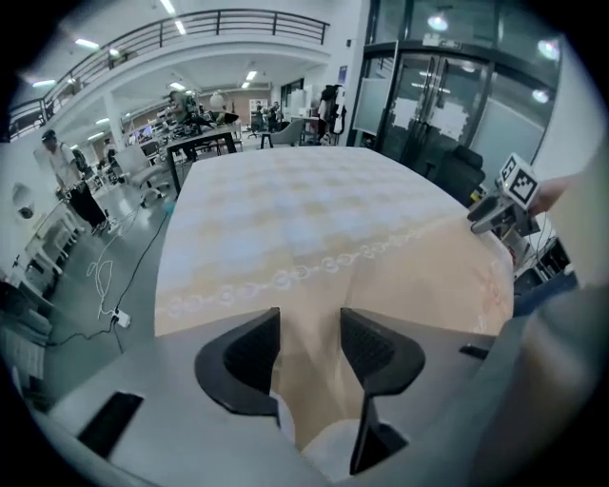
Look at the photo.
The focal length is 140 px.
Question: If I'm looking through this camera, how far away is the point at [225, 207]? [centimeters] Return JSON.
Answer: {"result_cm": 20.9}

Question: Q: distance between the point at [422, 258] and the point at [225, 207]? [centimeters] Return JSON.
Answer: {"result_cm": 31.6}

Question: Report the depth value at the point at [287, 278]. [centimeters] Return JSON.
Answer: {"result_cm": 14.7}

Question: How far is the point at [310, 157] away from the point at [287, 278]? [centimeters] Return JSON.
Answer: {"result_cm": 37.6}

Question: Given the point at [360, 259] and the point at [318, 309], return the one closer to the camera. Return JSON.
Answer: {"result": "point at [318, 309]"}

Question: Has the point at [255, 159] got more than 52 cm of space between it and the camera? Return JSON.
Answer: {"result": false}

Question: From where this photo was taken, how far away is the point at [422, 258]? [centimeters] Return JSON.
Answer: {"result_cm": 18.4}

Question: Let me know whether the point at [310, 157] is farther from the camera than 80 cm. Return JSON.
Answer: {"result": false}

